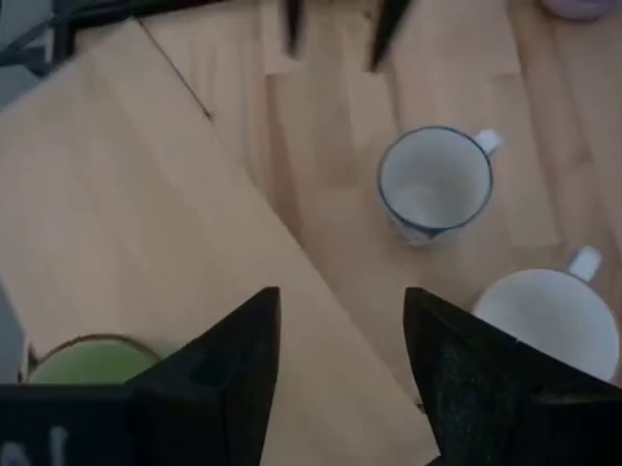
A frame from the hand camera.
If rows were numbered upward starting from the bottom edge, which of the handle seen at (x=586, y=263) or the mug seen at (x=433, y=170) would be in a lower-numbered row? -> the handle
Which side of the handle is the inner side, facing the mug, in the image, left or right? -> left
Which direction in the camera image, left or right, would you advise sending the gripper so it ends up nearer the mug? -> right
After the wrist spins the camera 360 degrees about its viewing axis, where does the handle appear, right or left? -> right
